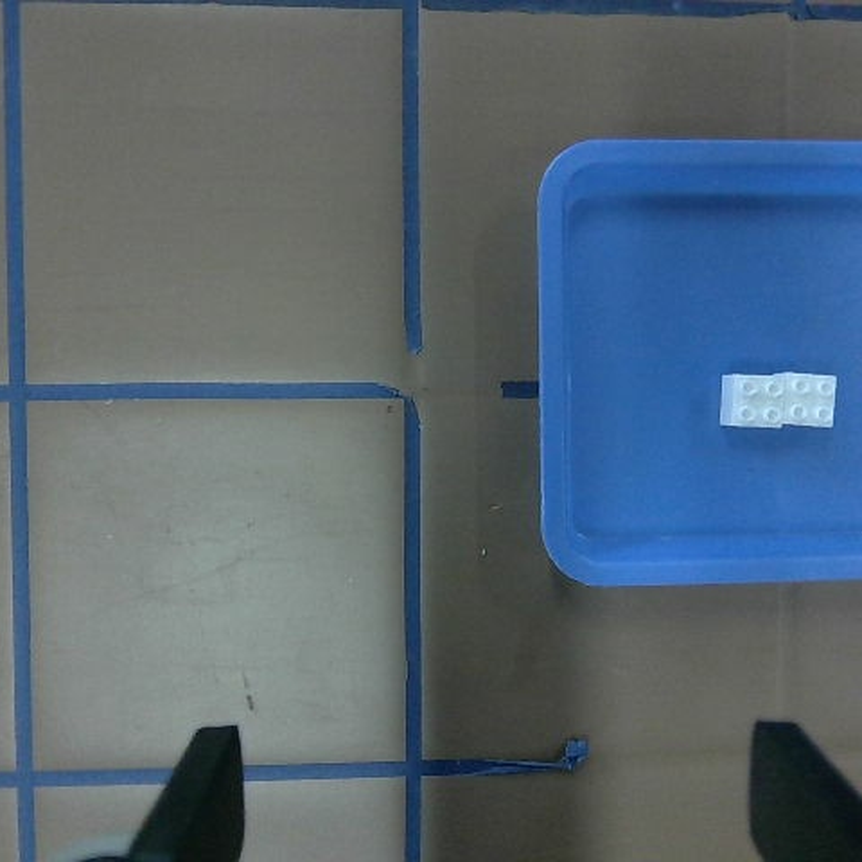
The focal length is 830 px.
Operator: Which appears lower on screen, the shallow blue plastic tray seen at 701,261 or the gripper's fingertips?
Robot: the gripper's fingertips
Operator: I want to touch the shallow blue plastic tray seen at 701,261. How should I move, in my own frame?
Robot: 15.3 cm right / 12.5 cm up / 38.6 cm forward
